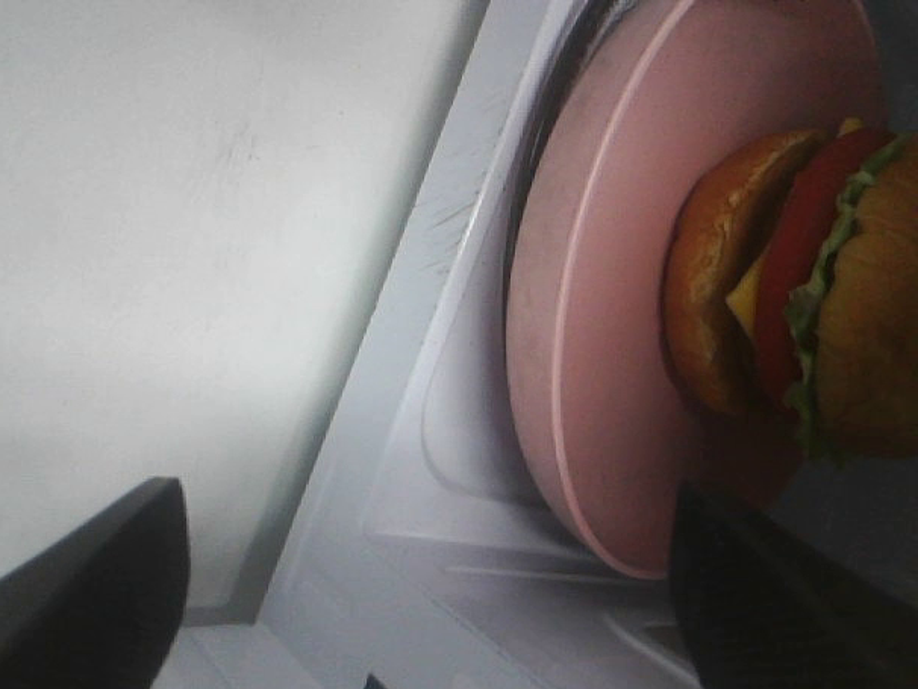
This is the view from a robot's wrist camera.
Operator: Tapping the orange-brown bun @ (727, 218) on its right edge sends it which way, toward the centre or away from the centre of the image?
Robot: toward the centre
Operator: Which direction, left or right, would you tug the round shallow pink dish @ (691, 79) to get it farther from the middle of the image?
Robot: right
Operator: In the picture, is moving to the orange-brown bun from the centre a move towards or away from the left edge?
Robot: away from
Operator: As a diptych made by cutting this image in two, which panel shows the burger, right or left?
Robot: right
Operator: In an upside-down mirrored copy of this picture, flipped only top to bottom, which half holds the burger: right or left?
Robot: right
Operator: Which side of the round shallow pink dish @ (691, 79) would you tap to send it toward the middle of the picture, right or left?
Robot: right
